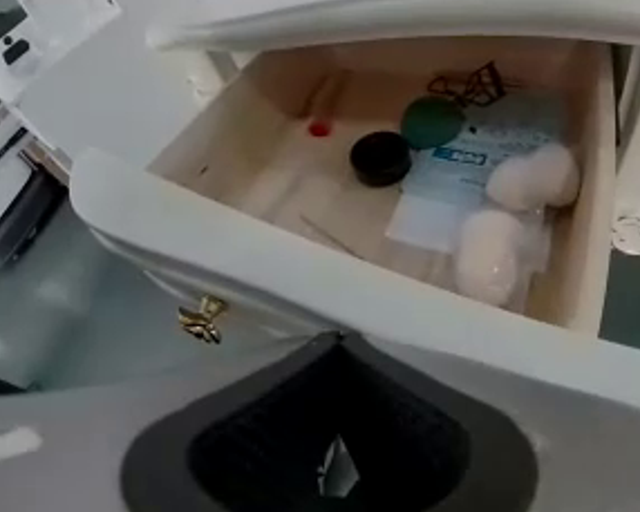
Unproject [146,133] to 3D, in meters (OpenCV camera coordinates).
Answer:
(-0.495, -0.327, 0.852)

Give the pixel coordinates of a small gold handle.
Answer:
(204, 318)

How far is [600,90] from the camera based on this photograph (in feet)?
0.476

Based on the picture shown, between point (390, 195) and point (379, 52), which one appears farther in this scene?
point (379, 52)

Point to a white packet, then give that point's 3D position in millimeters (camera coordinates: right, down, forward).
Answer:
[471, 171], at (114, -61, 234)

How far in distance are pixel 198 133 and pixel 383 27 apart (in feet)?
0.613

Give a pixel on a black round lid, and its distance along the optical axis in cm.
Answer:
(381, 157), 26.3 cm

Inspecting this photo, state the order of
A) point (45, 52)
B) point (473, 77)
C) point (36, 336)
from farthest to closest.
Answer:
point (36, 336) → point (45, 52) → point (473, 77)

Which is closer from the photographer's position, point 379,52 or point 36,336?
point 379,52

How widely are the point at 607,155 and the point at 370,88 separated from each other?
0.255m

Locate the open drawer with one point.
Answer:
(294, 262)

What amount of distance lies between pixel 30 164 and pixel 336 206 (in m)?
2.352

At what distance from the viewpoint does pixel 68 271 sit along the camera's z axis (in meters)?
1.607

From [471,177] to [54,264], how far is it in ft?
7.125

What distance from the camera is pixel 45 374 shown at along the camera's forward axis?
4.485ft

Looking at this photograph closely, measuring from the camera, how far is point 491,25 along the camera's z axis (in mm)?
139

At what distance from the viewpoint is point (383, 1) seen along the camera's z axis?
158 mm

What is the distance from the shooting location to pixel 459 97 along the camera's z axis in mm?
267

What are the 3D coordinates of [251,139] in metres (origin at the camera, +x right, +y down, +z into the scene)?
(-0.069, -0.113, 0.316)

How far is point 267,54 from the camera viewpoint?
0.297 m

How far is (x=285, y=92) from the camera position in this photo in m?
0.326
